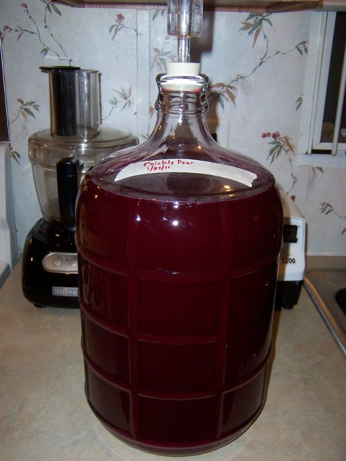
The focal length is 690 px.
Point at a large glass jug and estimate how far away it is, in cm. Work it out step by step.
Location: (177, 282)
Edges: (174, 452), (180, 77)
Span in pixels = √((180 - 174)² + (452 - 77)²) = 375 px
True span ≈ 46.0 cm
Distance = focal length · true span / span in pixels = 690 · 46.0 / 375 = 84.6 cm
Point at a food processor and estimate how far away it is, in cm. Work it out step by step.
Location: (63, 182)
Edges: (44, 305), (81, 68)
Span in pixels = √((81 - 44)² + (305 - 68)²) = 240 px
True span ≈ 40.5 cm
Distance = focal length · true span / span in pixels = 690 · 40.5 / 240 = 116.4 cm
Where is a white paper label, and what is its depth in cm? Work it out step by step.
Location: (187, 169)
Edges: (121, 170), (256, 176)
Span in pixels = √((256 - 121)² + (176 - 170)²) = 135 px
True span ≈ 16.7 cm
Distance = focal length · true span / span in pixels = 690 · 16.7 / 135 = 85.4 cm
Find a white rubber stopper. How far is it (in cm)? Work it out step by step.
Location: (183, 68)
Edges: (166, 68), (200, 68)
Span in pixels = 200 - 166 = 34 px
True span ≈ 4.1 cm
Distance = focal length · true span / span in pixels = 690 · 4.1 / 34 = 83.2 cm
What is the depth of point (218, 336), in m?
0.840
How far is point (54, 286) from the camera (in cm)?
115.2
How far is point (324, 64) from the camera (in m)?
1.268
